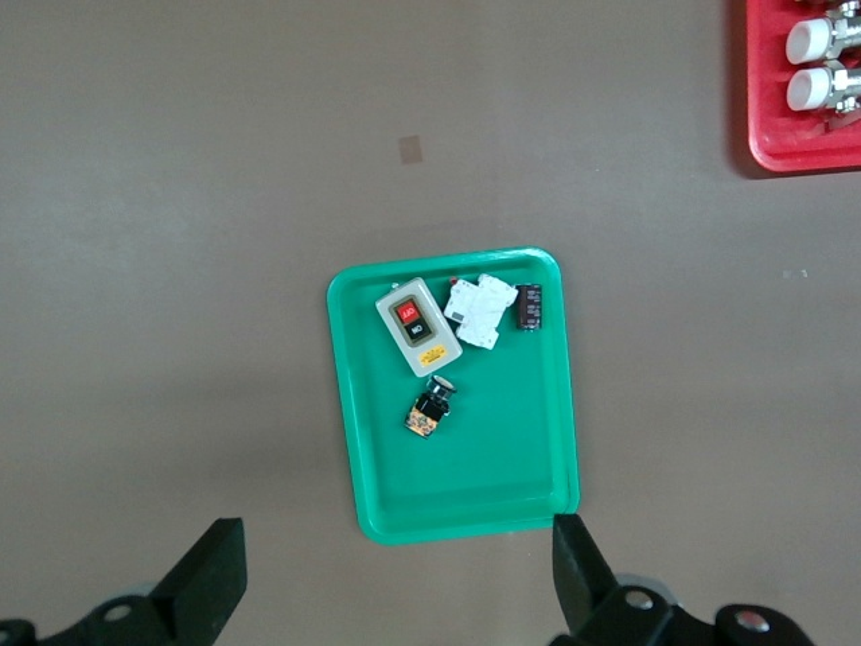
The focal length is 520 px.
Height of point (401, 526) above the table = 0.7 inches
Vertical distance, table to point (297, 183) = 0.0 inches
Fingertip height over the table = 18.0 inches
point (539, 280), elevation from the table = 0.6 inches
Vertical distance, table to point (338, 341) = 1.0 inches
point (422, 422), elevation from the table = 1.2 inches
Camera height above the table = 24.1 inches
